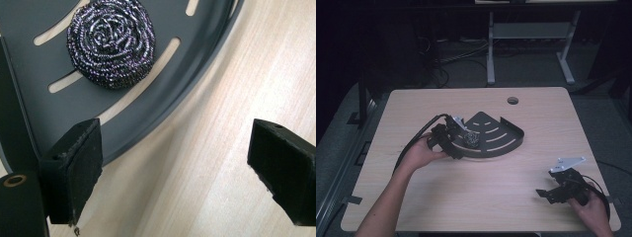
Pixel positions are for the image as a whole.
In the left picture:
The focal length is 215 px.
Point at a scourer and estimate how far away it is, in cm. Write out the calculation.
Pixel: (111, 42)
Edge pixels: (67, 44), (154, 44)
Apparent size = 154 - 67 = 87 px
Real size ≈ 5.5 cm
Distance = focal length * real size / apparent size = 215 * 5.5 / 87 = 13.6 cm
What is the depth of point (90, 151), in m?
0.08
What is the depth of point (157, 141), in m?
0.16
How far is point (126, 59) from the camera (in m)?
0.13
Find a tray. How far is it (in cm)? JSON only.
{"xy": [155, 106], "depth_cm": 16.5}
